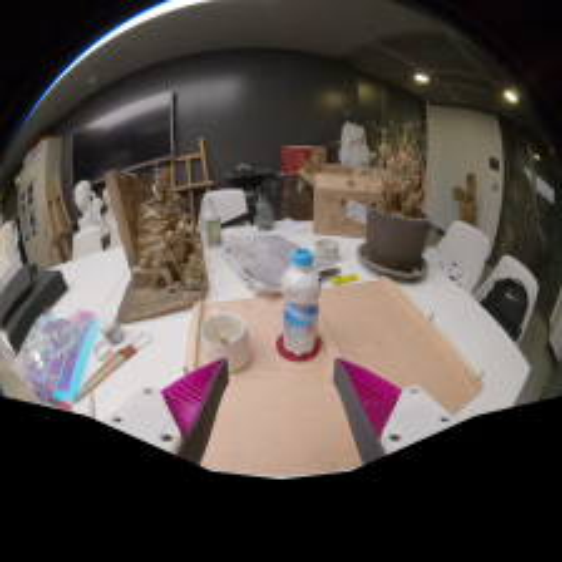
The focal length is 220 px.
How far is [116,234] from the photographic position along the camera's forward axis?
125.5 centimetres

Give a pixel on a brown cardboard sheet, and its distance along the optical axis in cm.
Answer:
[377,337], 44.2 cm

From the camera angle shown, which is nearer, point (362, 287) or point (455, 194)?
point (362, 287)

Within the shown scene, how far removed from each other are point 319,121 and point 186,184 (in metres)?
1.74

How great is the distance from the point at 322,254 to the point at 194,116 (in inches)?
88.57

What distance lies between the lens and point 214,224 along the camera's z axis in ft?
2.63

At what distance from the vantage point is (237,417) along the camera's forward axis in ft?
0.98

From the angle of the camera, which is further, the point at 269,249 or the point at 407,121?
the point at 407,121

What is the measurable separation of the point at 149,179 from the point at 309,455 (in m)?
1.05

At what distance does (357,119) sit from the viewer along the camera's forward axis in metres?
2.18

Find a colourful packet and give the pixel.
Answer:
(56, 352)

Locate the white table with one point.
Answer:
(477, 322)

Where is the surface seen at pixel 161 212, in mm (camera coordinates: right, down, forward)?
(-379, -213, 591)

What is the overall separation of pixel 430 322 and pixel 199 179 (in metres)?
2.43

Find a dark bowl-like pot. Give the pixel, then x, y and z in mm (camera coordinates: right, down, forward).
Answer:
[397,242], at (349, -114, 592)

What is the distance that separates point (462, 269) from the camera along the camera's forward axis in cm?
111.8

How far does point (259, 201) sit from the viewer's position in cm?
95.7

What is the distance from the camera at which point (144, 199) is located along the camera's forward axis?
0.65m

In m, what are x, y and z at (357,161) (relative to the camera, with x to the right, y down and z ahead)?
(0.783, -1.230, 1.951)

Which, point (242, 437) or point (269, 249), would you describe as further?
point (269, 249)

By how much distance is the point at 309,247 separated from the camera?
85.4 cm

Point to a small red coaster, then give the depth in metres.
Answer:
(299,357), 0.403 metres
